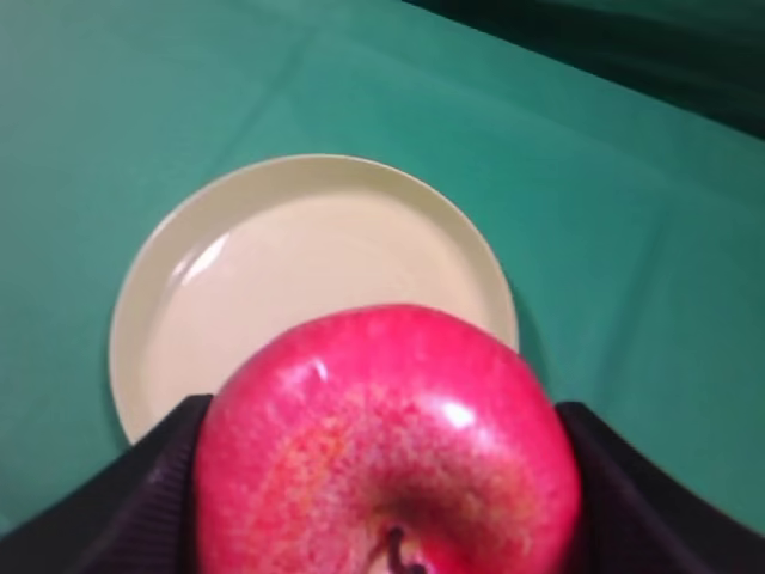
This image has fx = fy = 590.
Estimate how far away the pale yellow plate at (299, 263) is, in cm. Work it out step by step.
Actual size ≈ 17.8 cm
Edge pixels: (111, 323), (479, 234)
Size in the image = sqrt((479 - 111)^2 + (323 - 234)^2) = 379 px
Depth = focal length * actual size / size in the image = 590 * 17.8 / 379 = 27.7 cm
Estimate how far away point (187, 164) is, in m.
0.334
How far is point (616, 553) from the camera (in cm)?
8.8
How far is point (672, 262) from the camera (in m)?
0.300
